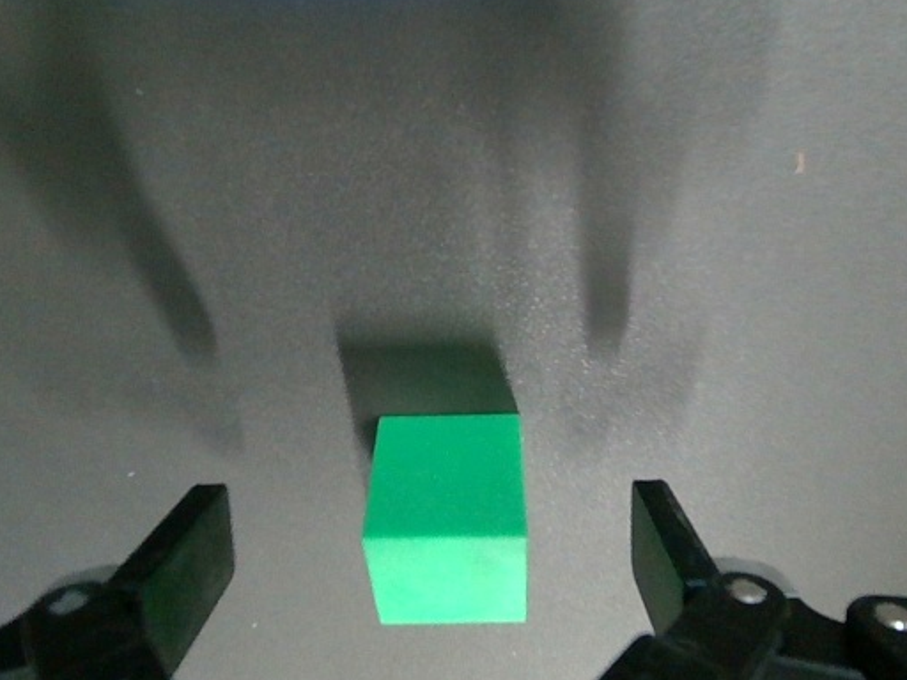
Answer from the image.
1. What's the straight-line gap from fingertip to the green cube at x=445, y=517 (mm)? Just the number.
21
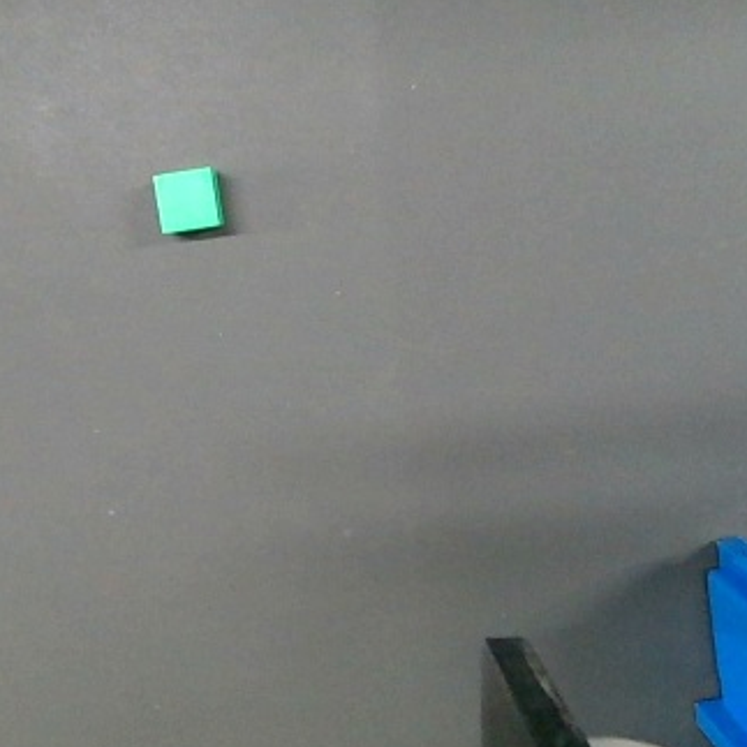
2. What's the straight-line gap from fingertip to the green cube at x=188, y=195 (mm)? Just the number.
418
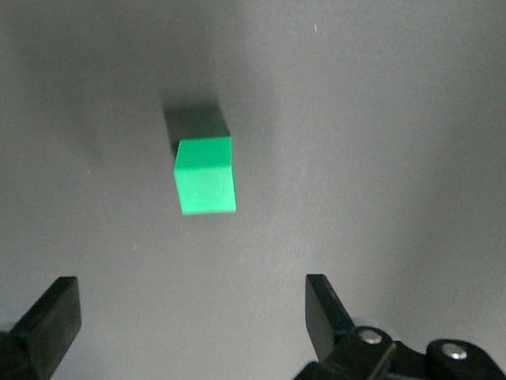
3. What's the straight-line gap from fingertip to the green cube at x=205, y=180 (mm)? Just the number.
85
